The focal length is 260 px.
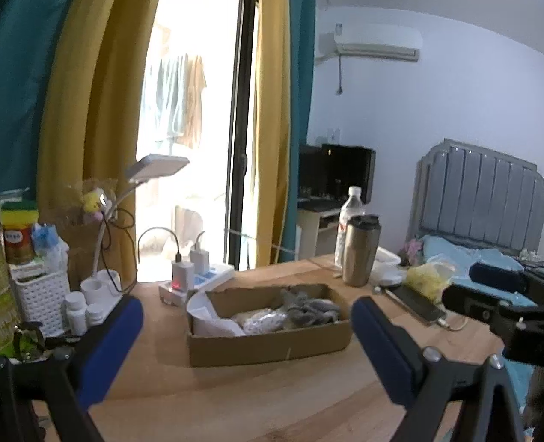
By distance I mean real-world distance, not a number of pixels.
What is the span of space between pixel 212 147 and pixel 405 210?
68.13 inches

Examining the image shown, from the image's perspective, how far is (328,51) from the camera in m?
2.10

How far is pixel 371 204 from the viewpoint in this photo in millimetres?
2272

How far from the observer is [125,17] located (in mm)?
429

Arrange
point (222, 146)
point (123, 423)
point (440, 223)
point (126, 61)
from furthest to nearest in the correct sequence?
point (440, 223) > point (222, 146) > point (126, 61) > point (123, 423)

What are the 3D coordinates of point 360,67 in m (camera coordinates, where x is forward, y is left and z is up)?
(2.078, -0.870, 1.437)

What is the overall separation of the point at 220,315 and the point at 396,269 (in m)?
0.46

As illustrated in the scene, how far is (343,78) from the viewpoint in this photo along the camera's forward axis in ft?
7.11

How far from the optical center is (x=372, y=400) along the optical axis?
0.28 meters

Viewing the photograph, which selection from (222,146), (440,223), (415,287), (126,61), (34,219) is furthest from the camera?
(440,223)

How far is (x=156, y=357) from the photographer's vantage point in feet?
1.08

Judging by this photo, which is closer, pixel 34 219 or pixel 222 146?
pixel 34 219

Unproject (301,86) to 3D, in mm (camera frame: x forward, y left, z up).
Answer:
(1709, -234, 967)

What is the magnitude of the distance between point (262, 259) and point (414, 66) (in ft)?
7.24

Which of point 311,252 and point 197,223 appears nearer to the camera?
point 311,252

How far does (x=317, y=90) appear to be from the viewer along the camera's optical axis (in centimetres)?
227.1

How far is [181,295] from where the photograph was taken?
1.562 feet

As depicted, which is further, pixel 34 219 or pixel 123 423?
pixel 34 219

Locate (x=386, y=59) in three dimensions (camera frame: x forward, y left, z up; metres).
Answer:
(1.957, -1.112, 1.501)

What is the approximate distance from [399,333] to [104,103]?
68.2 cm

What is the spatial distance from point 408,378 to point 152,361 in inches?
14.60

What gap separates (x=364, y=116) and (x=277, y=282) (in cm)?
206.4

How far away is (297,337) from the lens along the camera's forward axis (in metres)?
0.35
